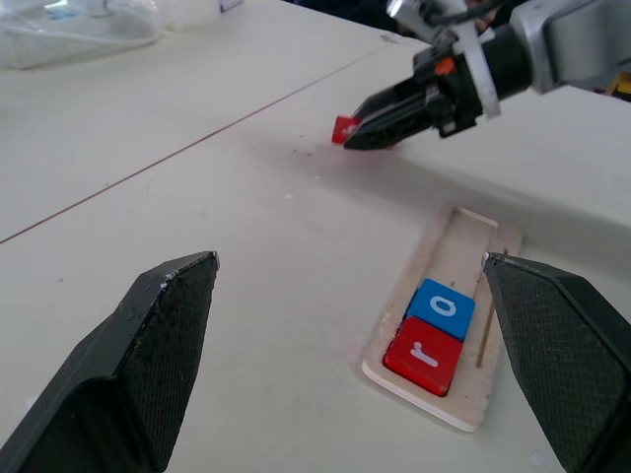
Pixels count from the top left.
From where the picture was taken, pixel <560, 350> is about 71 millimetres away.
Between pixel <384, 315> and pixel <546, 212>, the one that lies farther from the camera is pixel <546, 212>.
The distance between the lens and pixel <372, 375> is 183 millimetres.
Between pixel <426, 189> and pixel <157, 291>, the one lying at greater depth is pixel <426, 189>.
